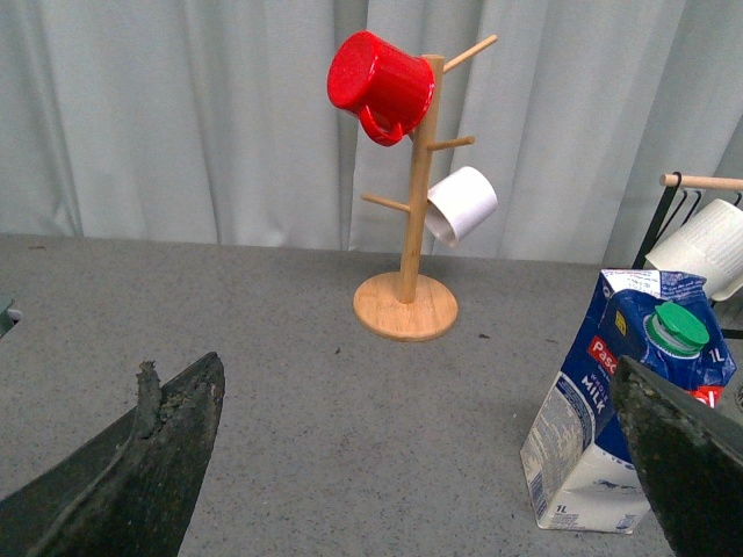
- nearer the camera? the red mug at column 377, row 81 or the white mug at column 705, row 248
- I'd say the red mug.
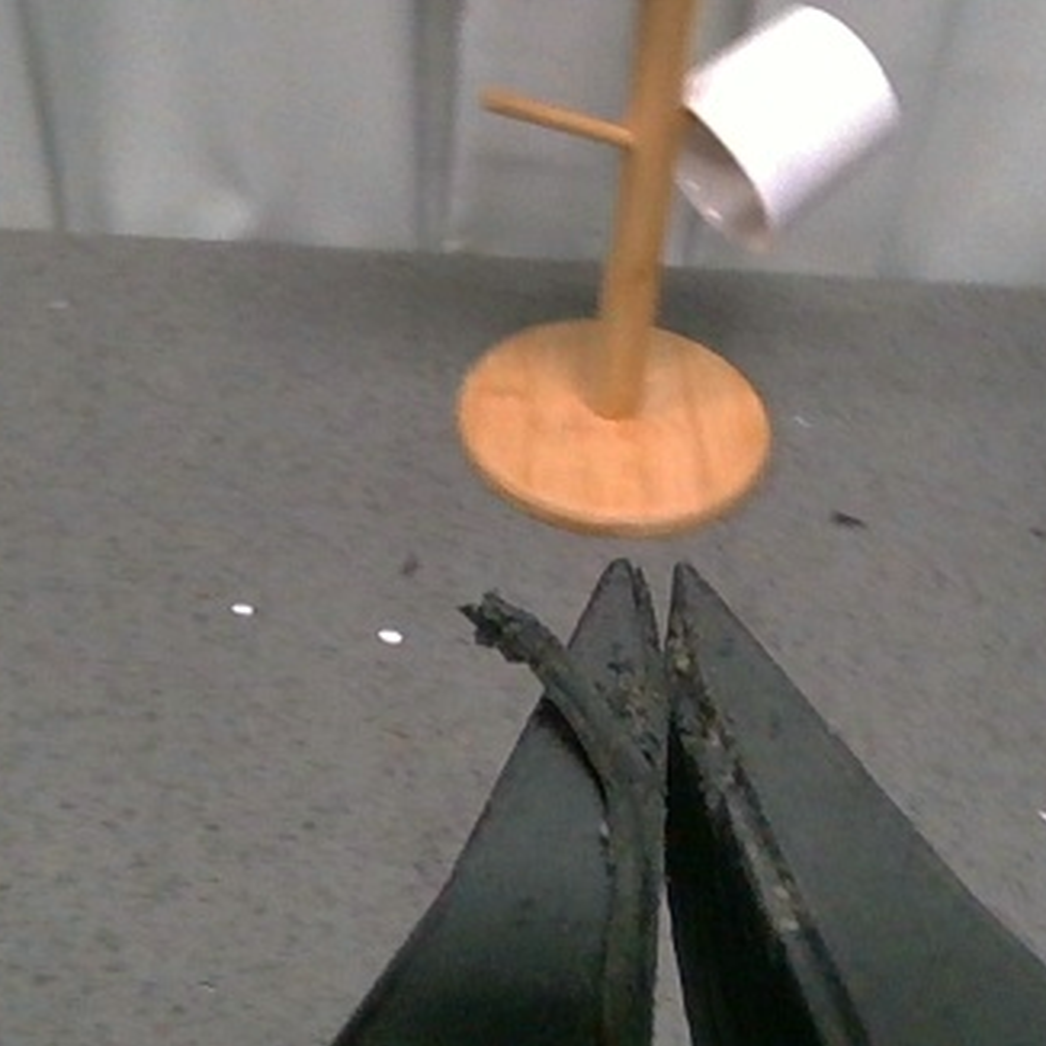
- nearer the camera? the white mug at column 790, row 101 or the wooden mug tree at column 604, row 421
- I'd say the white mug.
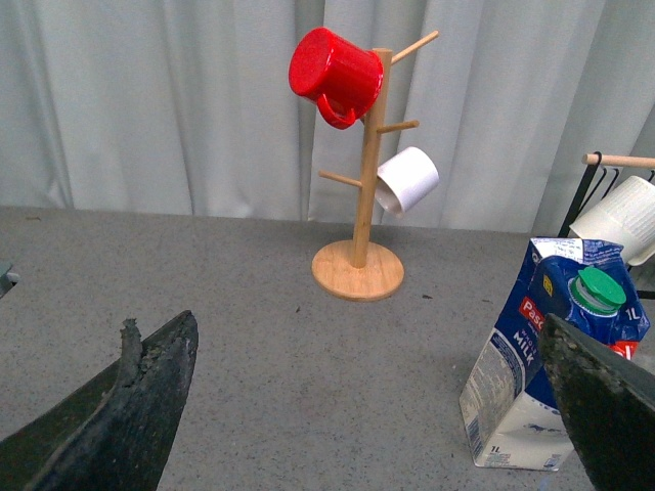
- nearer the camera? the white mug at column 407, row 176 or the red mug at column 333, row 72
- I'd say the red mug.
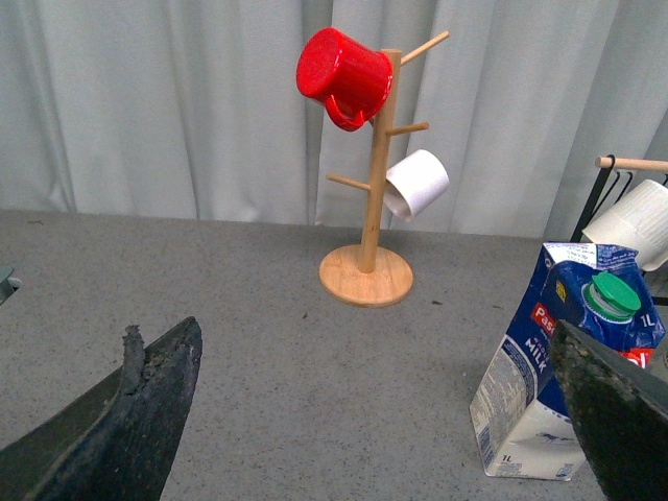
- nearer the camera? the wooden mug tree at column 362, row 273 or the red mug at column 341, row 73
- I'd say the red mug.
